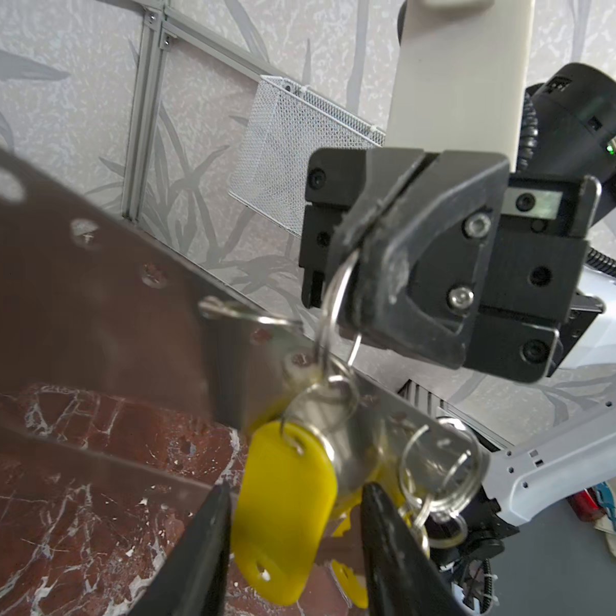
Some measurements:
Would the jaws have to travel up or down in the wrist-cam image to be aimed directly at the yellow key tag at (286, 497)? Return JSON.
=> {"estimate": "up"}
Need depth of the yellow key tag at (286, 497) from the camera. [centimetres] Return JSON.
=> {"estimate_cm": 8}
